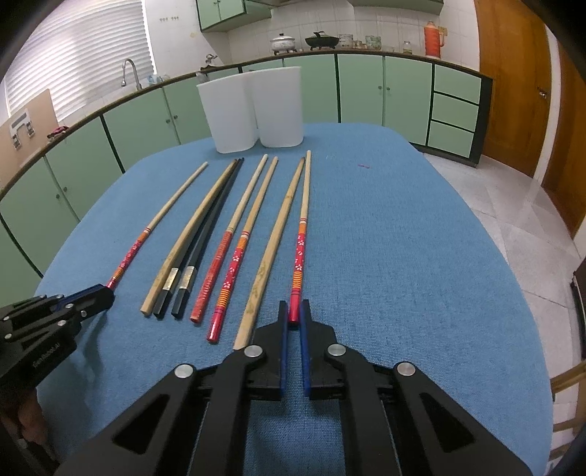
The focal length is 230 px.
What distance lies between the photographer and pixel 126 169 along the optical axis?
3.626ft

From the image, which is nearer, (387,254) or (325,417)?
(325,417)

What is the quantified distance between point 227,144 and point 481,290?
361 millimetres

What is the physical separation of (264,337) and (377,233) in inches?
4.73

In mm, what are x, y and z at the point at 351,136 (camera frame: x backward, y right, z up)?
(-328, 95, 186)

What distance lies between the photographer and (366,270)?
142 millimetres

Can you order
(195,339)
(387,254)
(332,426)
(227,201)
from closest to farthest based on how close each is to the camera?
(332,426)
(195,339)
(387,254)
(227,201)

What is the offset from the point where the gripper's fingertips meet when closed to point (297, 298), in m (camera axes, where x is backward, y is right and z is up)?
(-0.001, 0.002, 0.008)

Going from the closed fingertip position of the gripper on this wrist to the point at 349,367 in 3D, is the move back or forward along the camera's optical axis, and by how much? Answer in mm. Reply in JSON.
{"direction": "back", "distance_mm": 65}

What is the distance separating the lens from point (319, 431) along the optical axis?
78 mm

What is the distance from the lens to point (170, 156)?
0.383 meters

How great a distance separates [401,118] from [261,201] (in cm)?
171.4

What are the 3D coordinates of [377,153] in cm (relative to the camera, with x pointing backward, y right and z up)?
(-27.3, 11.4, 13.1)

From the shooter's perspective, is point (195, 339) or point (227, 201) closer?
point (195, 339)

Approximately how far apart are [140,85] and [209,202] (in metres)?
2.018

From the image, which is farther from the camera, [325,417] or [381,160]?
[381,160]

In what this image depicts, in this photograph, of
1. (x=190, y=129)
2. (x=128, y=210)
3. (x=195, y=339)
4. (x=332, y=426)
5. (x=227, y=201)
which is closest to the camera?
(x=332, y=426)

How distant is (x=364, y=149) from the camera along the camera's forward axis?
0.285 metres

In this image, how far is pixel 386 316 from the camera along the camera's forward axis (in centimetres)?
11.7

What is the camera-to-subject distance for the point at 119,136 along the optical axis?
96.1 centimetres

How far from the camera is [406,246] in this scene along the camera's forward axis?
0.152 metres

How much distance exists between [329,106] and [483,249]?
1.860 metres

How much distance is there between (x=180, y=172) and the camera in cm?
30.4

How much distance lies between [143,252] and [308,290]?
16.1 centimetres

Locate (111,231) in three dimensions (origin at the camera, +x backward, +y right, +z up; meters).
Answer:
(-0.221, -0.235, 0.023)

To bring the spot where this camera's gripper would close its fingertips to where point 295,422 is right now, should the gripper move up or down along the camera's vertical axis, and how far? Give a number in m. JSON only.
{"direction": "down", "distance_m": 0.045}

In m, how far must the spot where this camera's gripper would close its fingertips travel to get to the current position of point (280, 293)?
0.015
